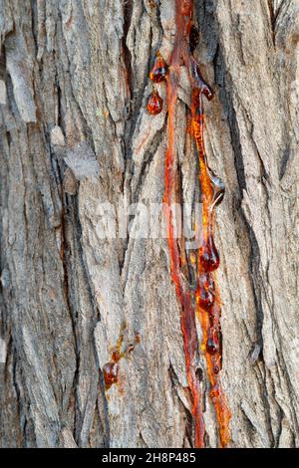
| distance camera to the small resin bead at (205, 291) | 42.9 cm. |
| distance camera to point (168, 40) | 42.1 cm. |
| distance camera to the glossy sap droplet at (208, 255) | 42.6 cm. |
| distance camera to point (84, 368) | 44.2 cm. |
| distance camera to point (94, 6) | 42.3 cm. |
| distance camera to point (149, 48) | 42.3 cm. |
